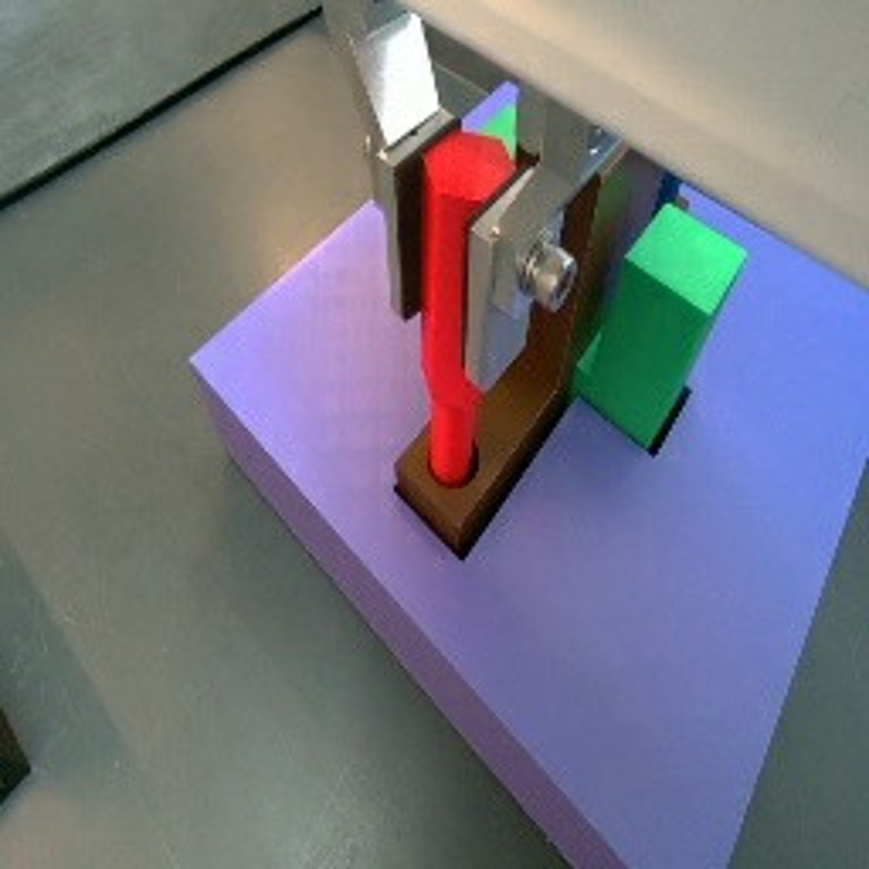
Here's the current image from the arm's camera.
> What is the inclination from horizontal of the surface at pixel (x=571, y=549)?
0 degrees
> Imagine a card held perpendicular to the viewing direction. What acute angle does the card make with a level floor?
35 degrees
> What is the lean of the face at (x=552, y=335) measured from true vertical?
1 degree
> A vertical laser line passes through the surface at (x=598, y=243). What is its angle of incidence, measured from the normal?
88 degrees
